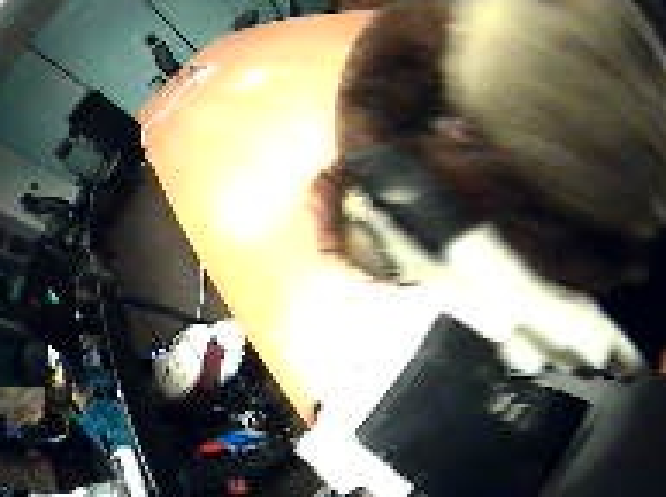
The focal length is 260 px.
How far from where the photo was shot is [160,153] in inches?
47.49

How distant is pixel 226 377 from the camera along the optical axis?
3.251 feet

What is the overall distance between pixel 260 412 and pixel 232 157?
1002 millimetres

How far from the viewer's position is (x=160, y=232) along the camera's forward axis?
7.799 ft

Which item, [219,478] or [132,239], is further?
[132,239]

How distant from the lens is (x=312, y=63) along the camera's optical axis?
3.319ft

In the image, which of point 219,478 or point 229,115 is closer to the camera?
point 219,478

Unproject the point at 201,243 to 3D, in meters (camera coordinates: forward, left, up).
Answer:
(0.738, 0.398, 0.027)

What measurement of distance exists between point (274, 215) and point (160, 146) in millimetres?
1124

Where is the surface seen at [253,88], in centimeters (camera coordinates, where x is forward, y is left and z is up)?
(109.9, 33.5, 76.5)

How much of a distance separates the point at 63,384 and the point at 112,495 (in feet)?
1.369

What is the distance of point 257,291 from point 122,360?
49.8cm

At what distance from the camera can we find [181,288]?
190.7cm

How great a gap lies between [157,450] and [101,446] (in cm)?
20.2

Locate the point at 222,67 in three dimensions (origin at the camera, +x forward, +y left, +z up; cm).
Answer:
(148.0, 66.9, 125.3)

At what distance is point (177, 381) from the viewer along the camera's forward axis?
97.7 centimetres

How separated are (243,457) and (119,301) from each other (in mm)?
755

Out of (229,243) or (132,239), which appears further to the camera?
(132,239)

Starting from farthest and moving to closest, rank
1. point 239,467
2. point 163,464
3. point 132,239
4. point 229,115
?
point 132,239
point 229,115
point 239,467
point 163,464

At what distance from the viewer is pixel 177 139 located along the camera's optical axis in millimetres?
1183

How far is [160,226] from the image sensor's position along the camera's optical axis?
8.001ft

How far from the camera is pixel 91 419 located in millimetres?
424

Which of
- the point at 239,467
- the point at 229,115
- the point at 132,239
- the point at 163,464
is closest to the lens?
the point at 163,464
